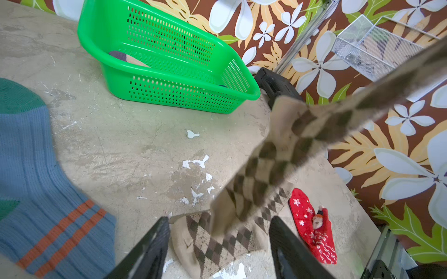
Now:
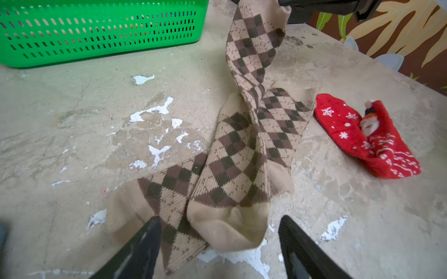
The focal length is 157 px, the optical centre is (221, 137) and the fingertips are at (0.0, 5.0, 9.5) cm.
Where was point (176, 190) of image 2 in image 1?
[205, 229]
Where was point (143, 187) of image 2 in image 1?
[188, 222]
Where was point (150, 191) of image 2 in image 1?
[191, 226]
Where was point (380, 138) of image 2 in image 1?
[320, 234]
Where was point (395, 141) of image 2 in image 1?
[327, 239]
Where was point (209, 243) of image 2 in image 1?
[222, 267]
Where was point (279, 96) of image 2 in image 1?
[273, 181]
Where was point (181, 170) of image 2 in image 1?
[209, 216]
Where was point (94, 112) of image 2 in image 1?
[162, 151]
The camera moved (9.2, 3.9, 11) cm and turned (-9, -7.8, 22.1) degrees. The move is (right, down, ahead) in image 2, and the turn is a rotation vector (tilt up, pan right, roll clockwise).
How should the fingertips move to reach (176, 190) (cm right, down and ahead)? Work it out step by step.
Match in image 1: (205, 229)
Lens distortion: small
With the camera's turn undone = (205, 229) rotated by (9, 7.8, -22.1) degrees = (255, 195)
Disparity in x = 255 - 176 = 79 px
Pixels from centre = 255 - 221 = 34 px
Depth = (focal length * move right - pixels from centre * move ahead) / disparity = (157 * 9.2 - 34 * 11) / 79 = (1444.4 - 374) / 79 = 1070.4 / 79 = 13.5 cm
Right of the camera: about -3.9 cm
Down from the camera: about 4.3 cm
From the fingertips = (right, down, depth) - fingertips = (-3.9, 4.3, 13.5) - (0.0, 5.0, 9.5) = (-3.9, -0.7, 4.0) cm
Between the fingers? no
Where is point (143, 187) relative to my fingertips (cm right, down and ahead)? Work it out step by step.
Match in image 1: (188, 222)
Lens distortion: small
With the camera's turn undone = (188, 222) rotated by (9, 7.8, -22.1) degrees = (238, 194)
Disparity in x = 238 - 143 = 95 px
Pixels from centre = 238 - 221 = 17 px
Depth = (focal length * move right - pixels from centre * move ahead) / disparity = (157 * 9.2 - 17 * 11) / 95 = (1444.4 - 187) / 95 = 1257.4 / 95 = 13.2 cm
Right of the camera: about -6.6 cm
Down from the camera: about 4.0 cm
From the fingertips = (right, down, depth) - fingertips = (-6.6, 4.0, 13.2) - (0.0, 5.0, 9.5) = (-6.6, -1.0, 3.7) cm
Between the fingers? no
